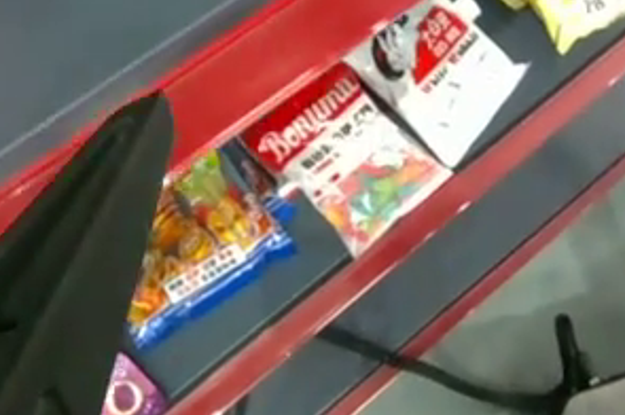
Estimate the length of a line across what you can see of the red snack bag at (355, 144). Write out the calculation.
Physical size ≈ 10.7 cm
Edge pixels: (305, 193), (385, 117)
Size in the image = √((385 - 305)² + (193 - 117)²) = 110 px
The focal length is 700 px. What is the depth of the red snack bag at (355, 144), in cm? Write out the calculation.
Distance = focal length · physical size / size in the image = 700 · 10.7 / 110 = 68.1 cm
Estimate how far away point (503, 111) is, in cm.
72.1
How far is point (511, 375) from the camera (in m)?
1.102
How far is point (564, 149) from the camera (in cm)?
113.9
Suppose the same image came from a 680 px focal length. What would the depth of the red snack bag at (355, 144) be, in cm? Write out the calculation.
Distance = focal length · physical size / size in the image = 680 · 10.7 / 110 = 66.1 cm
